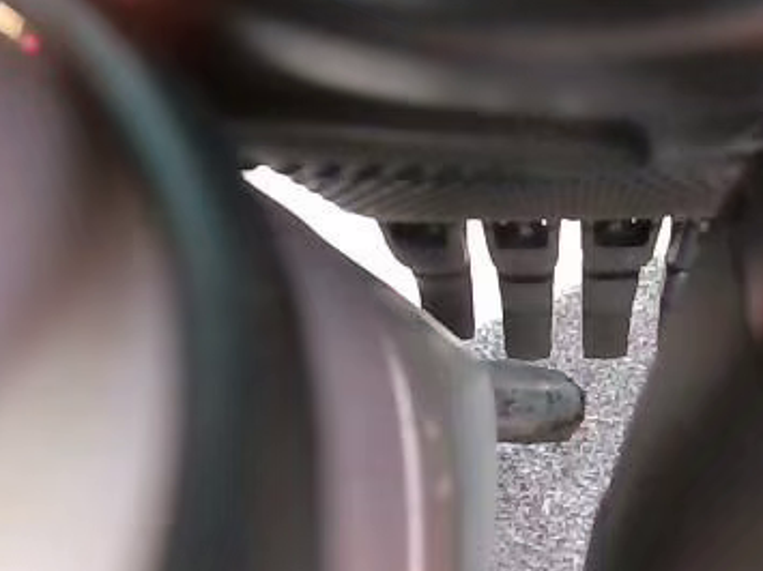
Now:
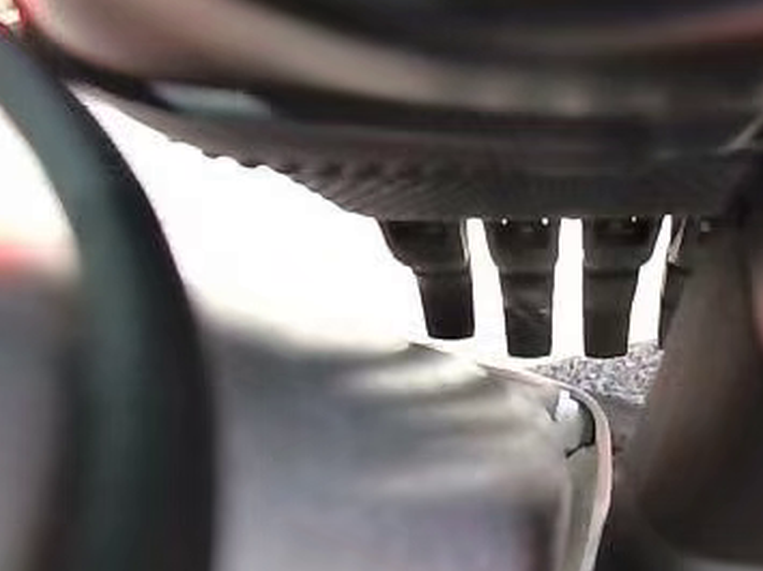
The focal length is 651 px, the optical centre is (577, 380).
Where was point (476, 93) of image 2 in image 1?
on the gripper
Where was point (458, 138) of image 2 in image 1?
on the gripper
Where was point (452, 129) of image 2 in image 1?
on the gripper
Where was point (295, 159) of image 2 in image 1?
on the gripper
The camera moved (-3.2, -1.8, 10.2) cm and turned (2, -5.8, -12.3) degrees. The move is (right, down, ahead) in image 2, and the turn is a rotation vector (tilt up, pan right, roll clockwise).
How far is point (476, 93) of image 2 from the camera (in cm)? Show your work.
Match in image 1: it moves with the camera, so can't triangulate
Depth by eye ≈ 5.9 cm
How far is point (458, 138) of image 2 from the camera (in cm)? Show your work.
Match in image 1: it moves with the camera, so can't triangulate
Depth by eye ≈ 6.5 cm
